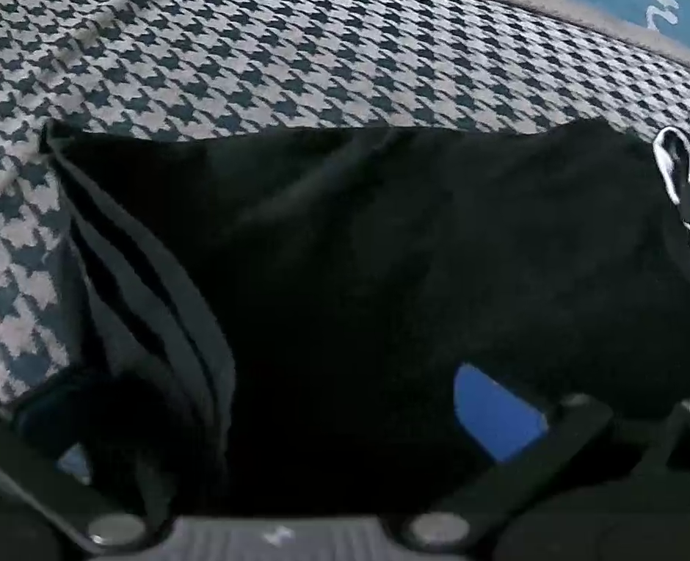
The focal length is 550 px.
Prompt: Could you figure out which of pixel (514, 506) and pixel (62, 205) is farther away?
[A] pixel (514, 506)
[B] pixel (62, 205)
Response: B

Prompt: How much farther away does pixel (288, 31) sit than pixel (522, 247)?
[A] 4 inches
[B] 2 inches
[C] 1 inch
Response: A

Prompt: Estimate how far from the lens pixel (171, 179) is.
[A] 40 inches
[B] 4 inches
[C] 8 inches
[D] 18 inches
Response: C

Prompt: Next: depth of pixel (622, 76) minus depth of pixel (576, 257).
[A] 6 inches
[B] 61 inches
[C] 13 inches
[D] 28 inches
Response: A

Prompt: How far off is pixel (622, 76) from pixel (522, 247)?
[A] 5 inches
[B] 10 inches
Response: B

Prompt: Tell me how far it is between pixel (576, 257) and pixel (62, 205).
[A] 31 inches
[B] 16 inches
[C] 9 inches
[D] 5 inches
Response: C

